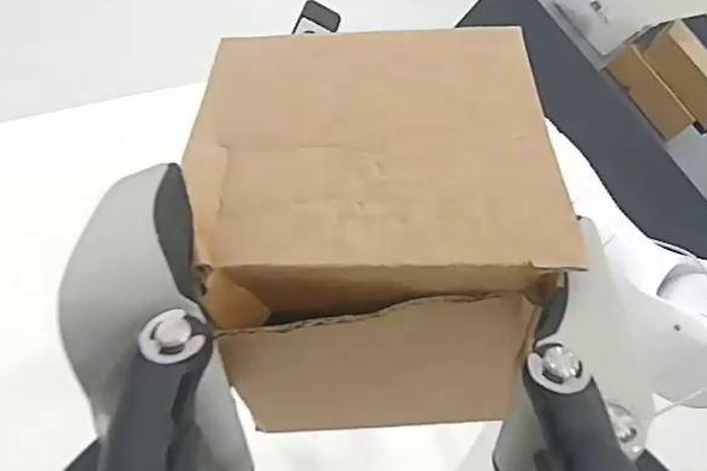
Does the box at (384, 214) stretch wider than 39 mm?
yep
